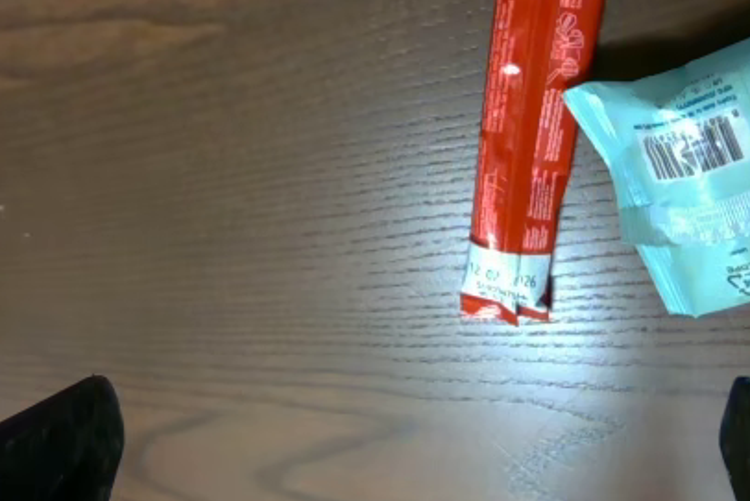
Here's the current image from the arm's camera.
Input: If someone blew on the barcode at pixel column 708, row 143 from the side facing the middle of the photo, which way would it drift in the image, right or left?
Output: right
Input: With the camera held level facing north, which way from centre lies the barcode, west or east?
Output: east
